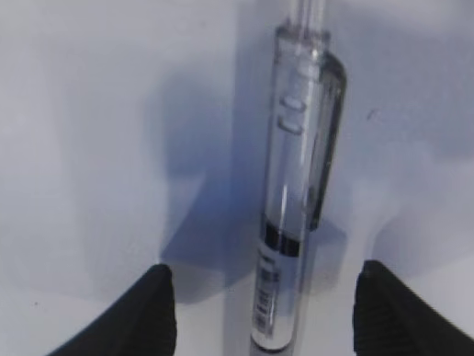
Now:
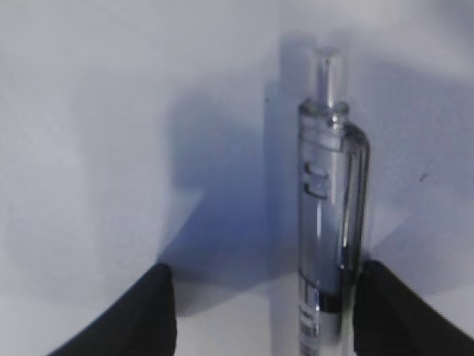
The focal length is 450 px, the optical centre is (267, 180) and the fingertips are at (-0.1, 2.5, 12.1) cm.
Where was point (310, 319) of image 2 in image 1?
[270, 264]
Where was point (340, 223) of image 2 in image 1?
[309, 161]
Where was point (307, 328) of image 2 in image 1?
[266, 274]
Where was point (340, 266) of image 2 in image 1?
[304, 207]
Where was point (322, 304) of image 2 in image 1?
[283, 248]
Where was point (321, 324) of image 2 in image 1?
[281, 268]
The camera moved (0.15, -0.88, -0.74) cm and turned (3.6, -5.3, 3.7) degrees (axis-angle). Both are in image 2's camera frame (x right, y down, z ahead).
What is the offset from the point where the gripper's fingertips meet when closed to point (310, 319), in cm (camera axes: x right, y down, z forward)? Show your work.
Match in image 1: (270, 264)
Lens distortion: small
Corrected for the turn = (270, 264) rotated by (-3.6, 5.3, -3.7) degrees = (319, 292)
Shift in y = 292 − 319 = -27 px
Pixels from centre = 292 − 180 = 112 px
Depth = (focal length × move down − pixels from centre × move ahead) / shift = (450 × (-0.88) − 112 × (-0.74)) / (-27) = (-396 − (-82.88)) / (-27) = -313.12 / (-27) = 11.6 cm
Right of the camera = (x − centre x) × depth / focal length = (310 − 267) × 11.6 / 450 = 1.1 cm
Down from the camera = (y − centre y) × depth / focal length = (319 − 180) × 11.6 / 450 = 3.6 cm
Offset = (right, down, depth) − fingertips = (1.1, 3.6, 11.6) − (-0.1, 2.5, 12.1) = (1.2, 1.1, -0.5) cm
Between the fingers? yes
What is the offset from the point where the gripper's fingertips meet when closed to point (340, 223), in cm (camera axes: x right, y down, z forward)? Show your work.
Match in image 1: (309, 161)
Lens distortion: small
Corrected for the turn = (309, 161) rotated by (-3.6, 5.3, -3.7) degrees = (351, 185)
Shift in y = 185 − 223 = -38 px
Pixels from centre = 185 − 180 = 5 px
Depth = (focal length × move down − pixels from centre × move ahead) / shift = (450 × (-0.88) − 5 × (-0.74)) / (-38) = (-396 − (-3.7)) / (-38) = -392.3 / (-38) = 10.3 cm
Right of the camera = (x − centre x) × depth / focal length = (340 − 267) × 10.3 / 450 = 1.7 cm
Down from the camera = (y − centre y) × depth / focal length = (223 − 180) × 10.3 / 450 = 1.0 cm
Offset = (right, down, depth) − fingertips = (1.7, 1.0, 10.3) − (-0.1, 2.5, 12.1) = (1.8, -1.5, -1.8) cm
Between the fingers? no
